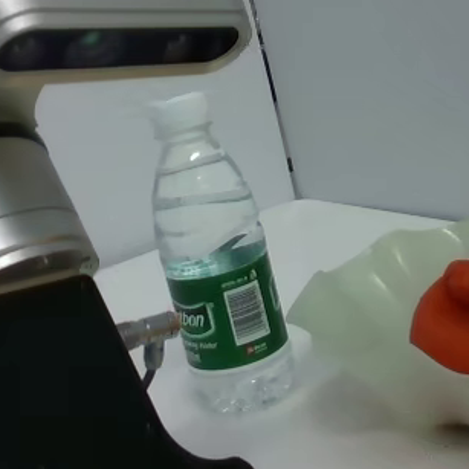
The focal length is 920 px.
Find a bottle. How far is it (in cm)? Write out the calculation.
Location: (211, 242)
Edges: (174, 99), (254, 408)
Apparent size = √((254 − 174)² + (408 − 99)²) = 319 px
Actual size ≈ 17.7 cm
Distance = focal length × actual size ÷ apparent size = 920 × 17.7 ÷ 319 = 51.0 cm
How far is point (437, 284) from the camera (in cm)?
46.8
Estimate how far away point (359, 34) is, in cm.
82.6
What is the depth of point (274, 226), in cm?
90.1
